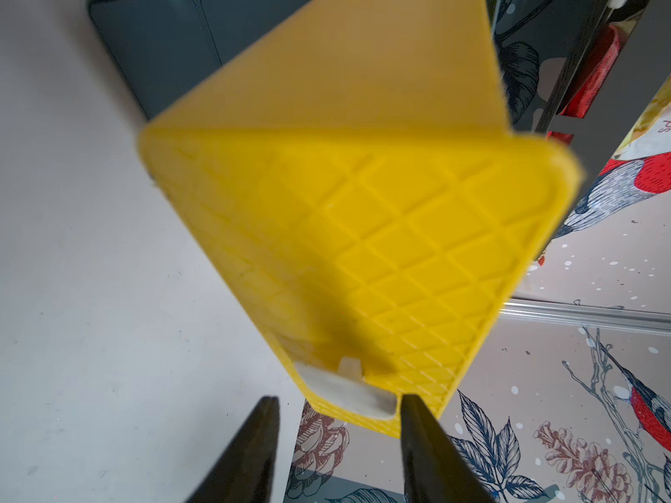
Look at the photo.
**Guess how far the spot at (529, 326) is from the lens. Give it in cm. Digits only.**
74.1

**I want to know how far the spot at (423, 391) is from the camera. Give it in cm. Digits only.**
9.6

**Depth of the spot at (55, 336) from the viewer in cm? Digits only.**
16.7

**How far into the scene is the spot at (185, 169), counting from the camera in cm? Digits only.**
5.1

